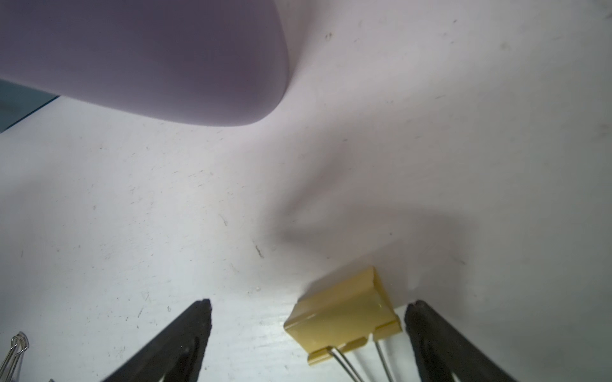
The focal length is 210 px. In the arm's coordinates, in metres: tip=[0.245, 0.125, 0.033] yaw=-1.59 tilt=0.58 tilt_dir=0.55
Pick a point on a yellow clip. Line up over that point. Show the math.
Yellow clip: at (334, 319)
Going straight down, the gripper lands at: (321, 290)
Error right in the picture ≈ 0.009 m
Error up in the picture ≈ -0.009 m
Picture right, in the arm's axes = (cos(yaw), sin(yaw)) = (cos(-1.59), sin(-1.59)) = (-0.019, -1.000)
Picture up, in the arm's axes = (-sin(yaw), cos(yaw)) = (1.000, -0.019)
Move = error right × picture right + error up × picture up = 0.009 × (-0.019, -1.000) + (-0.009) × (1.000, -0.019) = (-0.009, -0.009) m
Target = tip + move = (0.245, 0.125) + (-0.009, -0.009) = (0.236, 0.116) m
Distance to move = √((-0.009)² + (-0.009)²) = 0.013 m
Lined up before moving (within 0.02 m)? 0.013 < 0.02, so yes
